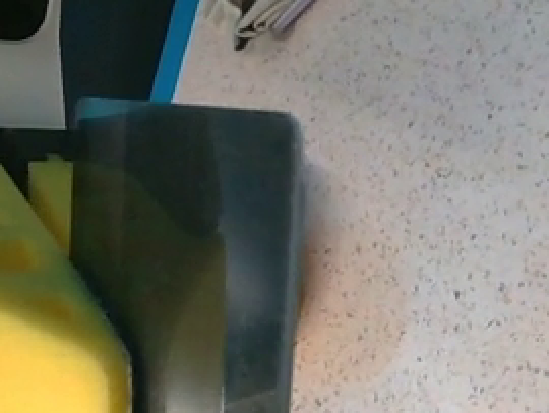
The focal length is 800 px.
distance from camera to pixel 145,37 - 74.1 cm
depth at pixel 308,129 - 51.4 cm
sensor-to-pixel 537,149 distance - 36.2 cm
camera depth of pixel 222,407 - 7.6 cm
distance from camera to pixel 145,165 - 9.1 cm
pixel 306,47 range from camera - 52.9 cm
